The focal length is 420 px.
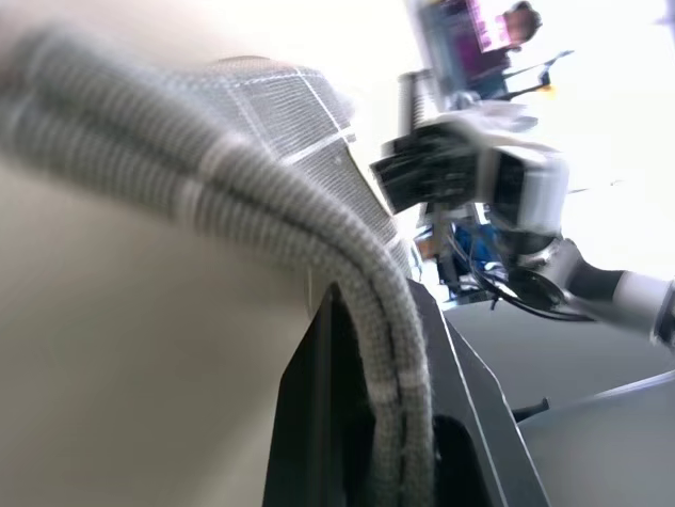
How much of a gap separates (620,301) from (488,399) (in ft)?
1.214

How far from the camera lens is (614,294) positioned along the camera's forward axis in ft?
1.183

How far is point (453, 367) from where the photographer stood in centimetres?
6.4

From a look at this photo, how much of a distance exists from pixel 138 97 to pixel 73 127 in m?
0.010

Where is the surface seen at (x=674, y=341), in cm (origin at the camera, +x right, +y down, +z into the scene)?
(26.6, 6.9, 32.7)

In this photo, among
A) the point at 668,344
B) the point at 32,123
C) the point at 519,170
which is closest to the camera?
the point at 32,123

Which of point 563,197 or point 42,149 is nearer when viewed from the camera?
point 42,149

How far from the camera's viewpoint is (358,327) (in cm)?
6.2

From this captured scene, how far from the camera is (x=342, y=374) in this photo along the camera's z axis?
0.205ft

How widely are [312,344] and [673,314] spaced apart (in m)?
0.380

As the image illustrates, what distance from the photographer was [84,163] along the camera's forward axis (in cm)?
6.3

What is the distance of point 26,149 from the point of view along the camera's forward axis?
6.1 centimetres

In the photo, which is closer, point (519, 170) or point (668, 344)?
point (519, 170)

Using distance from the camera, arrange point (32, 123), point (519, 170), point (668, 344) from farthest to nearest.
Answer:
point (668, 344)
point (519, 170)
point (32, 123)

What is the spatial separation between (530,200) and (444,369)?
20.7 centimetres

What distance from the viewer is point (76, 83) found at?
0.061 metres

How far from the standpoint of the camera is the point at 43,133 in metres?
0.060

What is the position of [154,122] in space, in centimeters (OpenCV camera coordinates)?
(-2.8, -2.0, 6.4)

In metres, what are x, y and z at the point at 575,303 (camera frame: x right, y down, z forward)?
(0.217, 0.046, 0.379)

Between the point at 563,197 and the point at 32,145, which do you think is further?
the point at 563,197

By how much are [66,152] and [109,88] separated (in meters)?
0.011

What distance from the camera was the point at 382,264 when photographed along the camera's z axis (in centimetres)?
6.4
